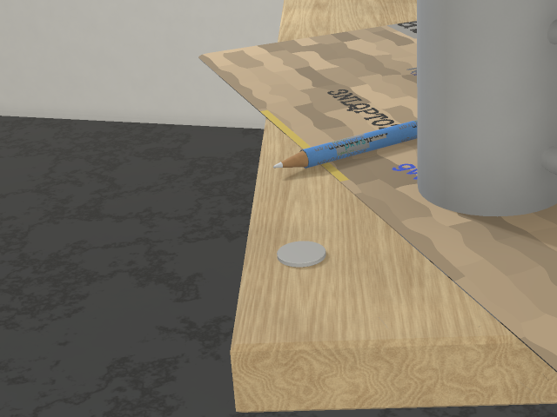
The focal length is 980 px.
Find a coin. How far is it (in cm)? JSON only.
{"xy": [301, 254], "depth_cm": 39.9}
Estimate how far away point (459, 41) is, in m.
0.398
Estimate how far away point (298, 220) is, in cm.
43.4
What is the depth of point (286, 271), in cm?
39.0
